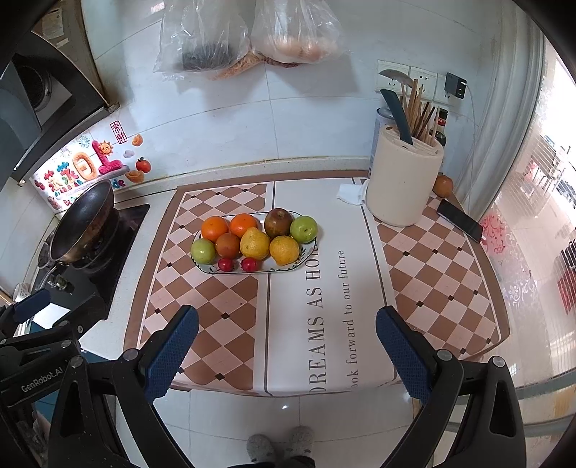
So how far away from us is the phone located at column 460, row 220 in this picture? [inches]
About 18.6 in
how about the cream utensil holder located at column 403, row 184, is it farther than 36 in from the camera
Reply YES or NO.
NO
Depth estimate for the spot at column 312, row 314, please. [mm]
About 393 mm
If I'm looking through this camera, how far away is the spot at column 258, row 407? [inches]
About 34.9 in
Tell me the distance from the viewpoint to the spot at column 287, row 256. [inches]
About 16.4 in
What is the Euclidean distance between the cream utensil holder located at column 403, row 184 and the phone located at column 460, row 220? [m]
About 0.256 m
